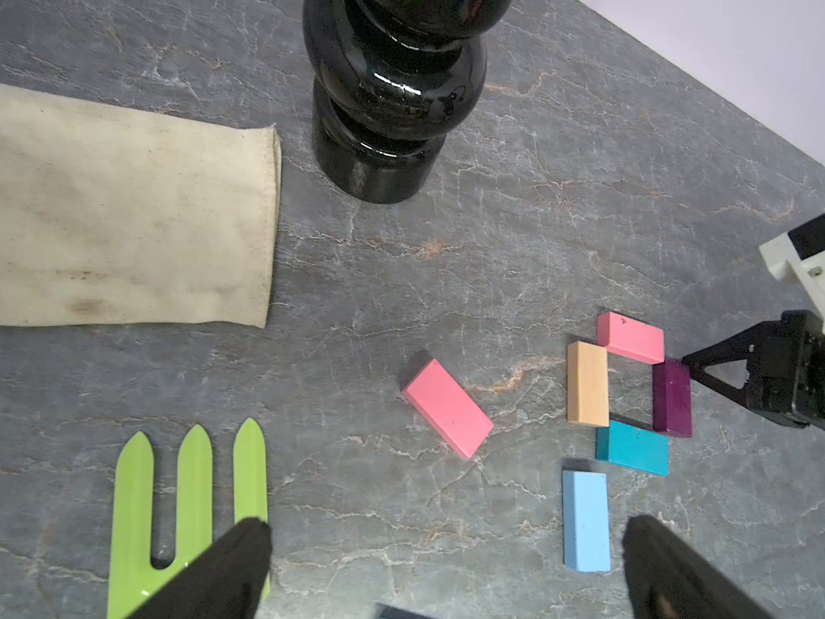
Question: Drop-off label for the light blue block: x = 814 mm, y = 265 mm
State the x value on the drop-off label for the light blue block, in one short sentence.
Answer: The x value is 814 mm.

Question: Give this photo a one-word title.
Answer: Blocks

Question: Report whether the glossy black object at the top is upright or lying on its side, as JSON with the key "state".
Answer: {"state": "upright"}

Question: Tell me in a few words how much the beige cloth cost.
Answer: Can't tell from the photo.

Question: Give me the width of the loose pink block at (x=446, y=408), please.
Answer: 3 cm

